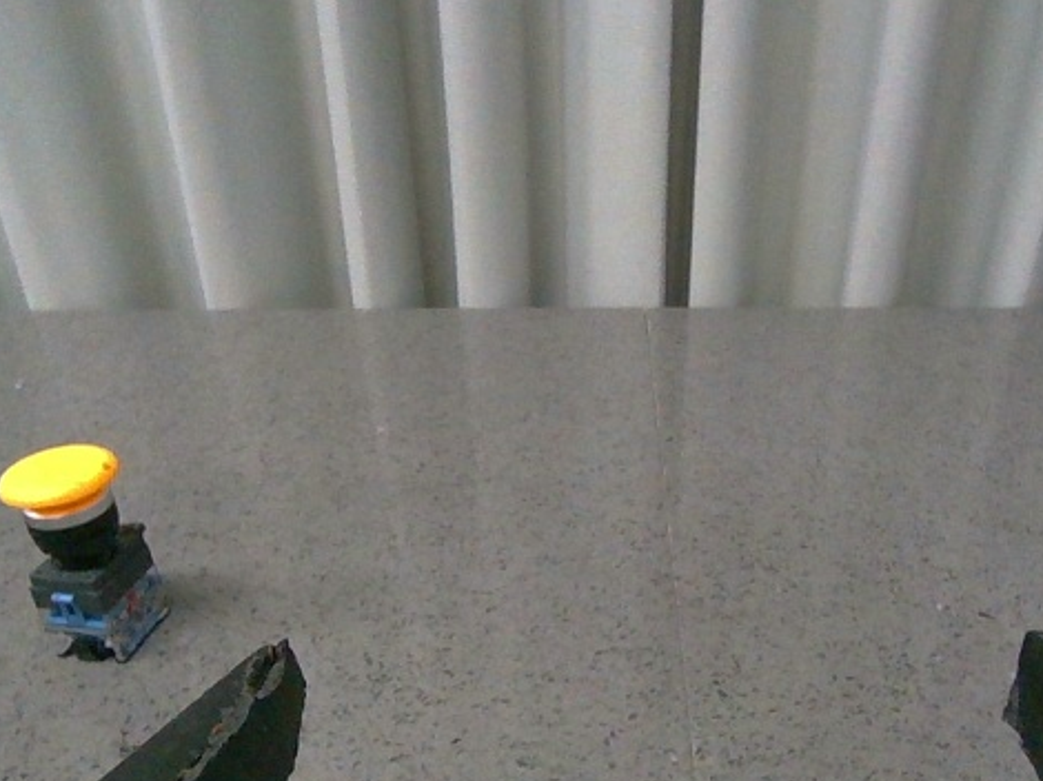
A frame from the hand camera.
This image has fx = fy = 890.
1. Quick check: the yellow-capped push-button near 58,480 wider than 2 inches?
no
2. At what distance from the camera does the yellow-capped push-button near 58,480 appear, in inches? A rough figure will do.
about 12 inches
